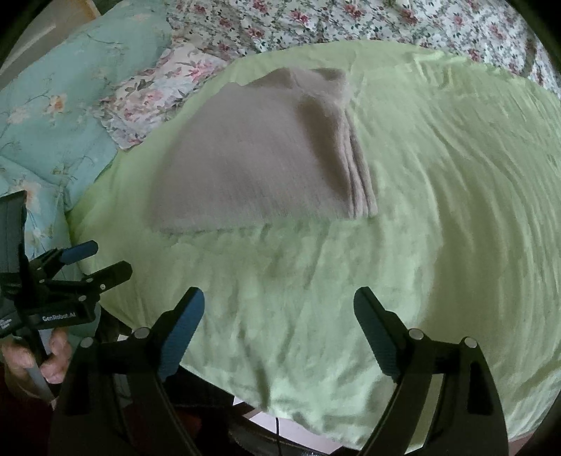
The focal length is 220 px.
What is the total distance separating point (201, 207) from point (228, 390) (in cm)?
17.4

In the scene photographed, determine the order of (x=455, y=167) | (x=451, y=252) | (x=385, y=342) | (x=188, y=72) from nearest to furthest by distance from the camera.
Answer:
(x=385, y=342)
(x=451, y=252)
(x=455, y=167)
(x=188, y=72)

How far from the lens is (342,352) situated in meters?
0.131

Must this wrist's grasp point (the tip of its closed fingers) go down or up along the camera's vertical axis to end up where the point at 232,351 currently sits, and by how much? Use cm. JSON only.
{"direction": "down", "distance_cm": 5.8}

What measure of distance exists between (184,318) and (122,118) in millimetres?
638

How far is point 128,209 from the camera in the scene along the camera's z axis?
26.9 centimetres

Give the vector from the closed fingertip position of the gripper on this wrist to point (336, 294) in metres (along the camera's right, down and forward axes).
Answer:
(0.042, 0.008, 0.020)

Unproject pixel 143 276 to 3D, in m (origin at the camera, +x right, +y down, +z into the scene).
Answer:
(-0.144, 0.046, 0.198)

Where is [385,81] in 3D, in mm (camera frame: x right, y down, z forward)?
(185, -262, 268)

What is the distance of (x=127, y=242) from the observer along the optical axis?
0.228 metres

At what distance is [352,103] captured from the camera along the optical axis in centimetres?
26.0

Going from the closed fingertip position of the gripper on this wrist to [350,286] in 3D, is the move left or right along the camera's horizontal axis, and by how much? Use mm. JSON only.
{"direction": "right", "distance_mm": 53}

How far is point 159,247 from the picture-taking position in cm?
21.2

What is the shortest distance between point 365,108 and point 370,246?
8.31 inches

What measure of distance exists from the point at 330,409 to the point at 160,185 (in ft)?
0.959

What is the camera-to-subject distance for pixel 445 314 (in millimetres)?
116

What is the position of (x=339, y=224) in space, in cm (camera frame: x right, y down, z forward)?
(5.2, -0.8, 17.7)

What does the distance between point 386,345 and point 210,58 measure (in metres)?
0.757

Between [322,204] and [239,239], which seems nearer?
[322,204]

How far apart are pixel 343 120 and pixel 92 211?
0.454 m

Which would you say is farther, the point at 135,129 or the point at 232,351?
the point at 135,129

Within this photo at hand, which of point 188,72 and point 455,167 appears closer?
point 455,167

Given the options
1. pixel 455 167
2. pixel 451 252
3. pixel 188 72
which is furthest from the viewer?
pixel 188 72

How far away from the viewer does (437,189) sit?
0.164 m

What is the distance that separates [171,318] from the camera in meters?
0.079

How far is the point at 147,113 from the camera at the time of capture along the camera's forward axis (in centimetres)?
45.2

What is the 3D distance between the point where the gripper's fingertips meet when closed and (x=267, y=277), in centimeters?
4.3
